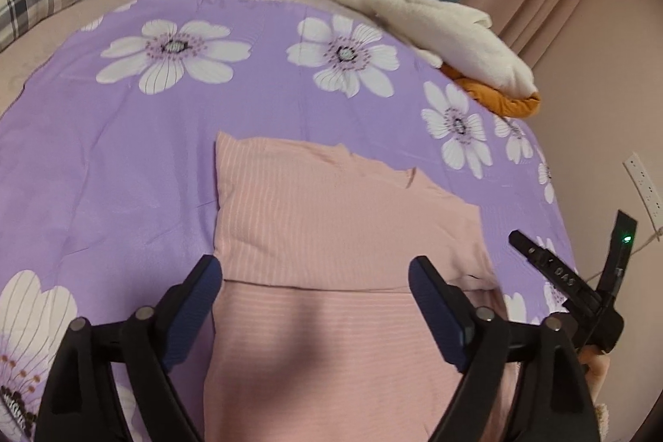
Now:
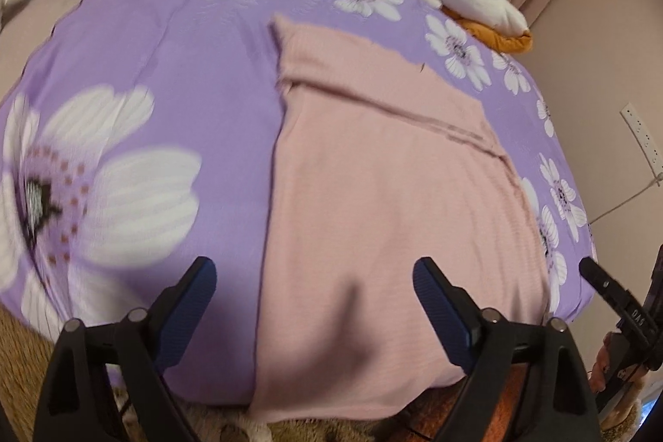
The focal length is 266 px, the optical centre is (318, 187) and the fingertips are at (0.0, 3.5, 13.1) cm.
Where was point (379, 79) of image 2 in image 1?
[349, 233]
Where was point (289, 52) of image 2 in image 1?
[226, 224]
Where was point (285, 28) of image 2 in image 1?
[227, 169]
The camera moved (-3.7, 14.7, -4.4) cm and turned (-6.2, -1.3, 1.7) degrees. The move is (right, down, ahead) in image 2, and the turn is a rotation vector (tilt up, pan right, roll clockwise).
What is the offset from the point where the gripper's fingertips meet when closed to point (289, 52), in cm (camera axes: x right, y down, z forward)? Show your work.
In image 1: (226, 224)
Lens distortion: too large to triangulate
Depth ≈ 25.1 cm
Right of the camera ≈ -3.0 cm
Down from the camera ≈ -14.1 cm
From the fingertips = (right, down, depth) - fingertips = (-3.0, -14.1, 25.1) - (0.0, 3.5, 13.1) = (-3.0, -17.6, 12.0) cm
Between the fingers? no
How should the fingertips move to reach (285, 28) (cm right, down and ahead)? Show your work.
In image 1: (227, 169)
Lens distortion: too large to triangulate
Depth ≈ 27.0 cm
Right of the camera ≈ -3.9 cm
Down from the camera ≈ -18.7 cm
From the fingertips = (right, down, depth) - fingertips = (-3.9, -18.7, 27.0) - (0.0, 3.5, 13.1) = (-3.9, -22.2, 13.9) cm
Between the fingers? no
